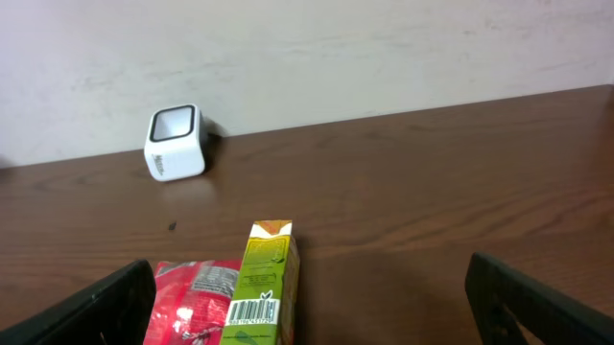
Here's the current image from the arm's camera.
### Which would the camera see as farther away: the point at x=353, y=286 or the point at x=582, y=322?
The point at x=353, y=286, it's more distant.

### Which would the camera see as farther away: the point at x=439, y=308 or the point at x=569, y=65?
The point at x=569, y=65, it's more distant.

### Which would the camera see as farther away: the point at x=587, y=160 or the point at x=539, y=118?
The point at x=539, y=118, it's more distant.

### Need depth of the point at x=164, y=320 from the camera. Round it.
About 24 cm from the camera.

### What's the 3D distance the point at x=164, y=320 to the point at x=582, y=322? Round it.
Looks like 26 cm.

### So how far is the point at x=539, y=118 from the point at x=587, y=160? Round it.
That's roughly 14 cm.

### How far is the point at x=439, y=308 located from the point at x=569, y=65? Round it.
I get 56 cm.

